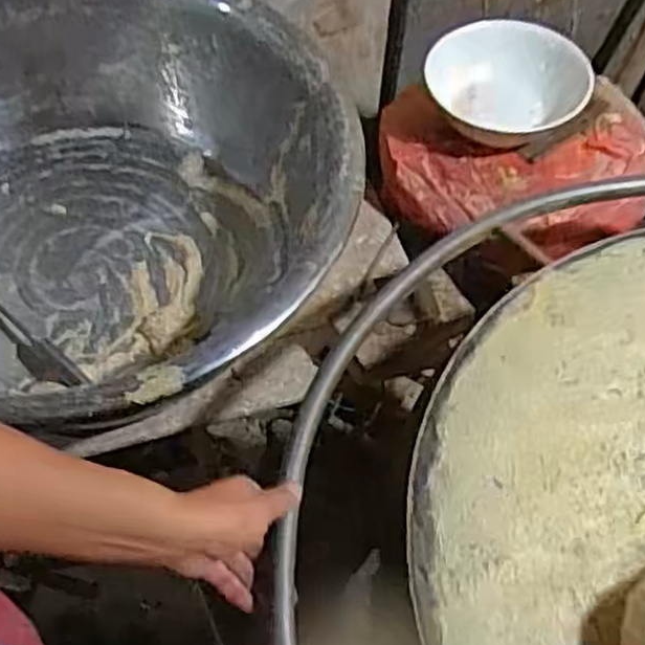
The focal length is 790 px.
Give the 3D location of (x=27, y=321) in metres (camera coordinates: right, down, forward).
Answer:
(-0.332, 0.001, 0.875)

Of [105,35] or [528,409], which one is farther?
[105,35]

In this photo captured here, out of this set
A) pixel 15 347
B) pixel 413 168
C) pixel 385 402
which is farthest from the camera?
pixel 385 402

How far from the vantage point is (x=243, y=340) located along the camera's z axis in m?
0.675

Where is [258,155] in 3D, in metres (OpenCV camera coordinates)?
(-0.085, -0.206, 1.049)

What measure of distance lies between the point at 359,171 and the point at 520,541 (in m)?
0.409

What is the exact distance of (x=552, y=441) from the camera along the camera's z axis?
60.3 centimetres

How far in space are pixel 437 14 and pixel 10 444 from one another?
98.0cm

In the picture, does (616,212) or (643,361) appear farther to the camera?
(616,212)

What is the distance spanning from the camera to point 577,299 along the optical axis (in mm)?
688

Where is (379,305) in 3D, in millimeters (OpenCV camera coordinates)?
(50, -12, 736)

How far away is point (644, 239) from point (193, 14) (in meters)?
0.574

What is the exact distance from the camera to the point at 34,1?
0.984 meters

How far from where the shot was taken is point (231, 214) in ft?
3.305

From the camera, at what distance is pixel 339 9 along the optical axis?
118.0 cm

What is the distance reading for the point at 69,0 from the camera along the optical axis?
1.003m

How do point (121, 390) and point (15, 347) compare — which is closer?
point (121, 390)

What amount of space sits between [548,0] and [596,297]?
721 mm

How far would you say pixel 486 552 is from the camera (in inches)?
21.37

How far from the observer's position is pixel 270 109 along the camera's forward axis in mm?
997

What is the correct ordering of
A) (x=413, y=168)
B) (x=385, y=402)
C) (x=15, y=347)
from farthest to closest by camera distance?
(x=385, y=402) → (x=413, y=168) → (x=15, y=347)

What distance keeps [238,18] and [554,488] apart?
652 mm

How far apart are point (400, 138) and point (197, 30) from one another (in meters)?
0.273
